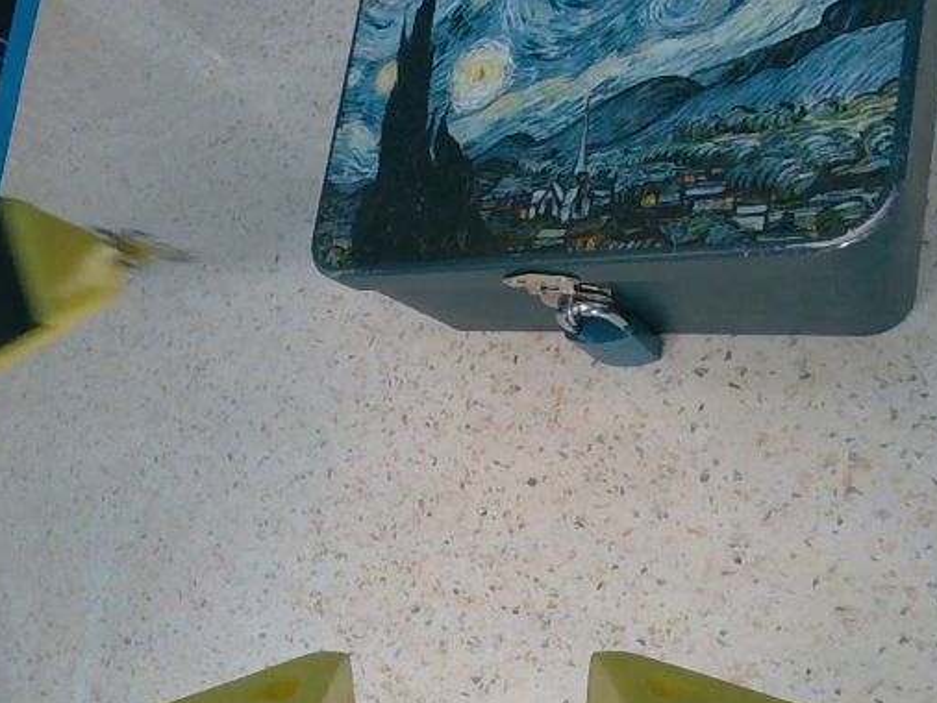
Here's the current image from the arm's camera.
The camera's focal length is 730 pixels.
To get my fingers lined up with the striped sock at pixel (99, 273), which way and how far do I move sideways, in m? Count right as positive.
Can't see any striped sock.

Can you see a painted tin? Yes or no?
Yes.

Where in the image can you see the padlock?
(610, 330)

